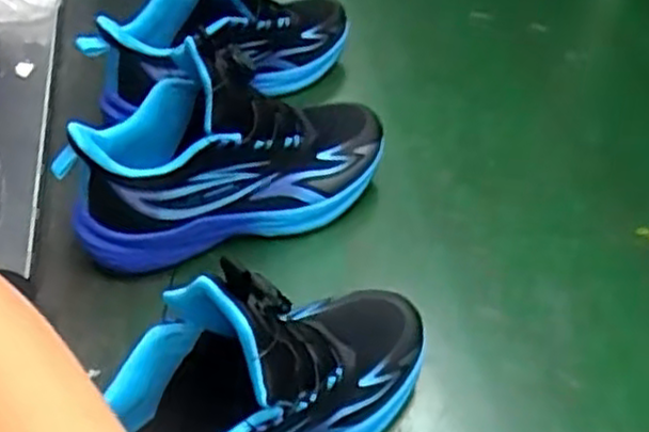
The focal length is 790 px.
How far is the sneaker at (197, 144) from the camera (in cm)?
59.0
